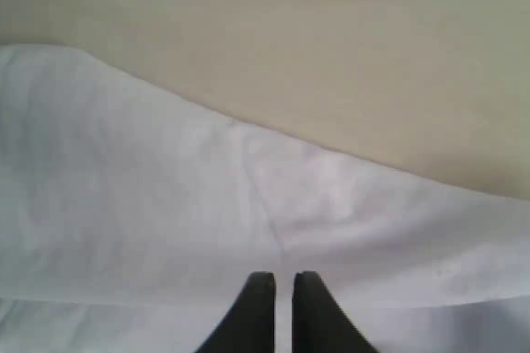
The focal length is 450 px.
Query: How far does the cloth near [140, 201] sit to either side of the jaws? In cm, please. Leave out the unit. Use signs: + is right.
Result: -7.5
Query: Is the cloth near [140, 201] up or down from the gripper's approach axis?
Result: down
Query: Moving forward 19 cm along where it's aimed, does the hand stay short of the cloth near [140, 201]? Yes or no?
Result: No.
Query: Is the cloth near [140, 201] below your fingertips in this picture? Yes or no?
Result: No.
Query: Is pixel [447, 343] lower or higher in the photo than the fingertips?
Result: Lower.
